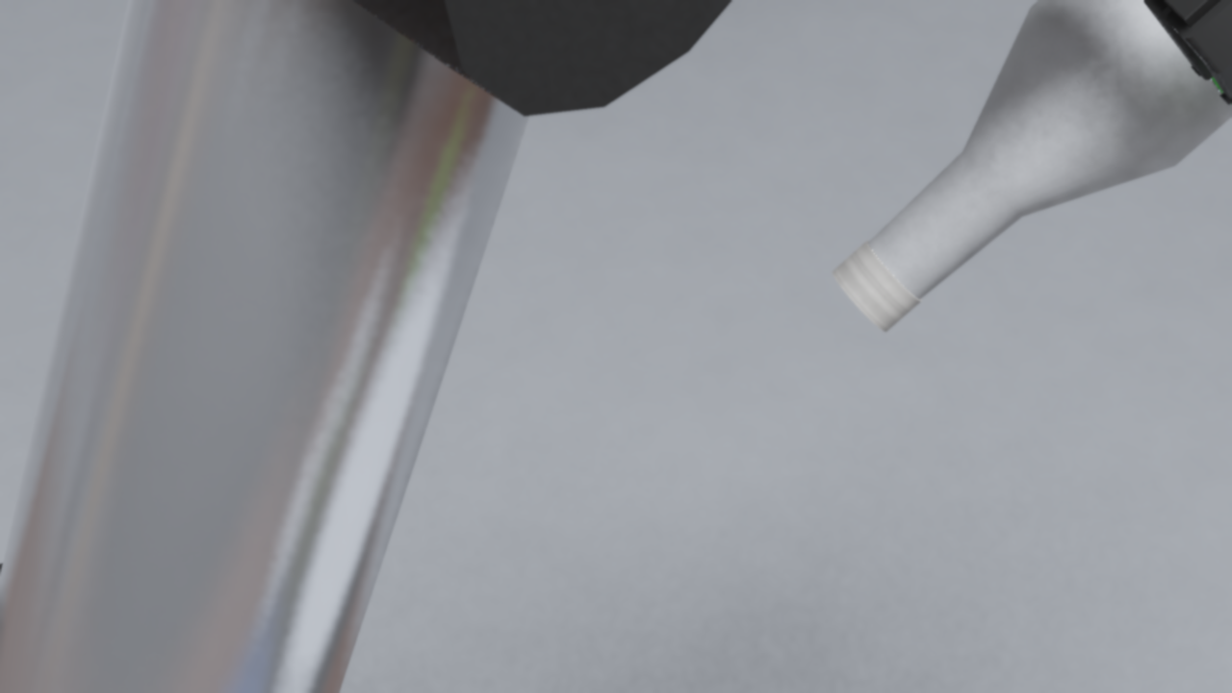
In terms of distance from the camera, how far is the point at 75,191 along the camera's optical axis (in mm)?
2091

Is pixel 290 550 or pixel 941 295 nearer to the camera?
pixel 290 550

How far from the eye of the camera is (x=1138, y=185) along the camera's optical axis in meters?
2.180

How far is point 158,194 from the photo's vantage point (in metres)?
0.358

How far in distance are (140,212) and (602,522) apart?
147.3 cm

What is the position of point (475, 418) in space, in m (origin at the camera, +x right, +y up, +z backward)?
(-0.131, -0.067, -1.901)

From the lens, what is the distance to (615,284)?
203.5cm

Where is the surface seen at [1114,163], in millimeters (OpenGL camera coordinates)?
(172, 63, -702)

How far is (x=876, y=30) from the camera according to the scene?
2.347m

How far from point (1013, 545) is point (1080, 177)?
1.161 meters

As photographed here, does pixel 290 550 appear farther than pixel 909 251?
No

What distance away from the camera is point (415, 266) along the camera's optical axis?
0.366 m

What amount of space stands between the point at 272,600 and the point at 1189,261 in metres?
1.833

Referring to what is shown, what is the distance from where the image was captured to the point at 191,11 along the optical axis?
0.344m

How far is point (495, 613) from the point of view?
174.7 centimetres

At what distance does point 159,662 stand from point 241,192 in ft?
0.336

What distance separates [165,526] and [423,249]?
7.4 centimetres

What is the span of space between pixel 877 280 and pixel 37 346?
1369 mm

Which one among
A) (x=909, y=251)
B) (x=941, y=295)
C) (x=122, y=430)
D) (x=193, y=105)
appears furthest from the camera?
(x=941, y=295)

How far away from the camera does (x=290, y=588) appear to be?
0.396 metres

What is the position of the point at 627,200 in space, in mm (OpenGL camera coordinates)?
(12, 152, -2122)

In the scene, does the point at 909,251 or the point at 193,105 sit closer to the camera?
the point at 193,105

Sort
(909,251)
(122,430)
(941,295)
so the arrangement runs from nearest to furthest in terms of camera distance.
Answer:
(122,430), (909,251), (941,295)
